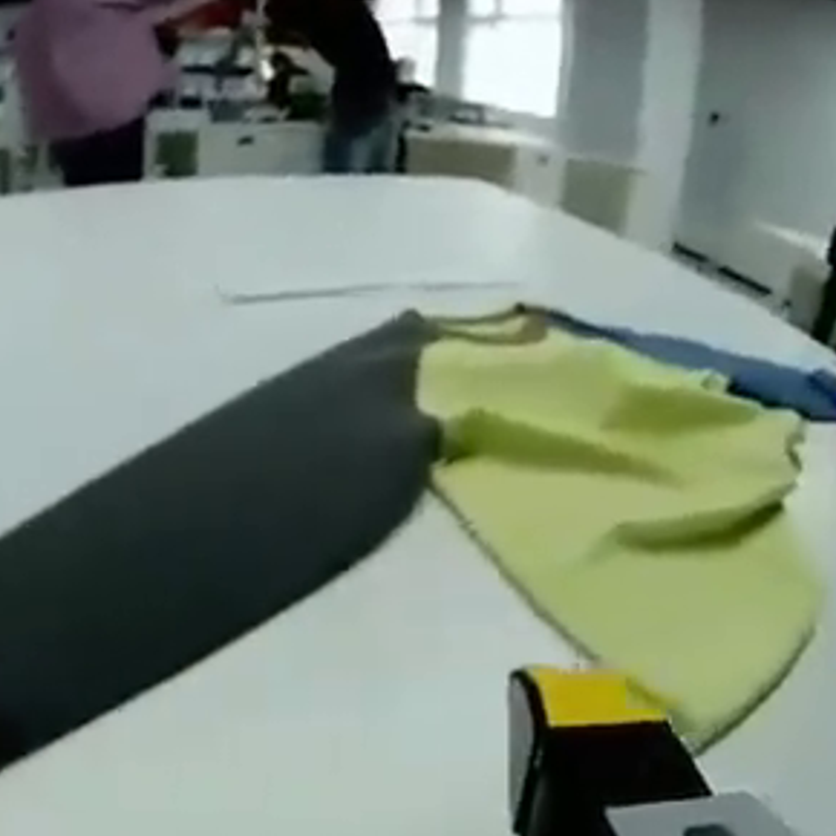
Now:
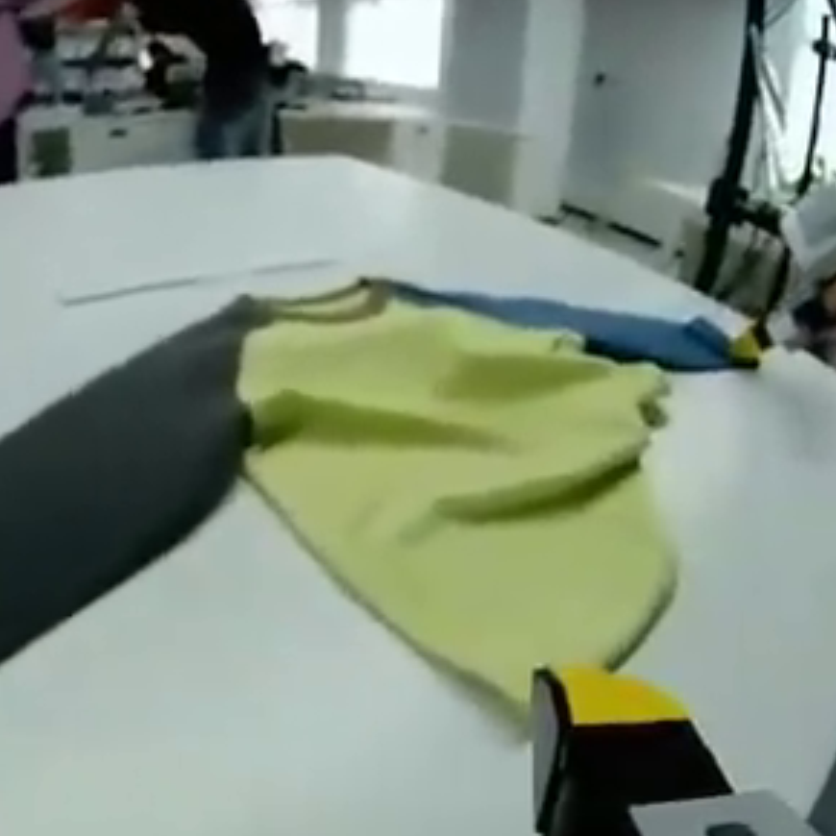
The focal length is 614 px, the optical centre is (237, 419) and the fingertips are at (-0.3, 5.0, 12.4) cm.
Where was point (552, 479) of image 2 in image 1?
[715, 514]
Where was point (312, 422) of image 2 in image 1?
[491, 441]
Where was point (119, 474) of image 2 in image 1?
[308, 477]
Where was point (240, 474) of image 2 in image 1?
[428, 486]
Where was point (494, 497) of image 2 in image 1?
[664, 527]
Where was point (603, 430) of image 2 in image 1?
[756, 471]
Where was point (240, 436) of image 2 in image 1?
[429, 449]
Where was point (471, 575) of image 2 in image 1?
[642, 600]
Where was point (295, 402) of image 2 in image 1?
[481, 420]
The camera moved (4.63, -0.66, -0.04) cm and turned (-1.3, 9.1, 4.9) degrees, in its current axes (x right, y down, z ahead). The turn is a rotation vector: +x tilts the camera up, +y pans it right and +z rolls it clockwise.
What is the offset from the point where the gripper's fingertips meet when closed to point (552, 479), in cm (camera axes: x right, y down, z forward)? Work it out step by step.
In image 1: (715, 514)
Lens distortion: too large to triangulate
Depth by eye: about 27.4 cm
Right of the camera: about 15.6 cm
Down from the camera: about 3.0 cm
From the fingertips = (right, down, depth) - fingertips = (15.6, 3.0, 27.4) - (-0.3, 5.0, 12.4) = (15.9, -2.0, 15.0) cm
Would closing now pinch that exact spot? no
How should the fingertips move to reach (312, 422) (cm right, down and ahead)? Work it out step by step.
In image 1: (491, 441)
Lens distortion: too large to triangulate
Depth by eye: about 32.4 cm
Right of the camera = (x - centre x) * depth / focal length = (312 - 237) * 32.4 / 614 = 4.0 cm
Down from the camera = (y - centre y) * depth / focal length = (422 - 419) * 32.4 / 614 = 0.2 cm
From the fingertips = (right, down, depth) - fingertips = (4.0, 0.2, 32.4) - (-0.3, 5.0, 12.4) = (4.3, -4.8, 20.0) cm
Would closing now pinch that exact spot? no
